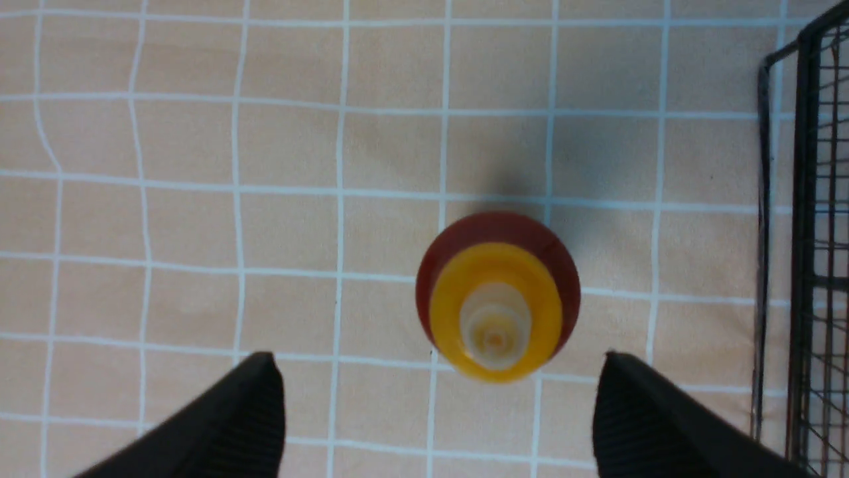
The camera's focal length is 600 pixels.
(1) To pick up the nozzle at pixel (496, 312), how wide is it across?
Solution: 1.5 cm
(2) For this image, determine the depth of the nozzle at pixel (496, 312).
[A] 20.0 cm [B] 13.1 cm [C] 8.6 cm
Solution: [B]
